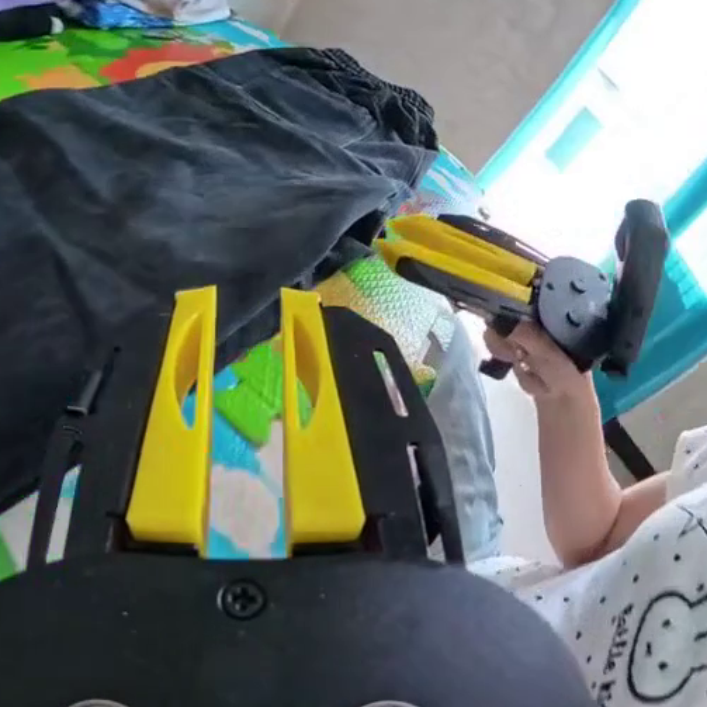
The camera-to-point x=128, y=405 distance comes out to 7.6 cm.
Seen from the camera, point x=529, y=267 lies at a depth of 25.3 cm.
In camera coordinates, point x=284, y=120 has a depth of 44.1 cm.
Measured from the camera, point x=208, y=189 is 30.6 cm away.
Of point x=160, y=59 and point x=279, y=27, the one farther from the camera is point x=279, y=27.
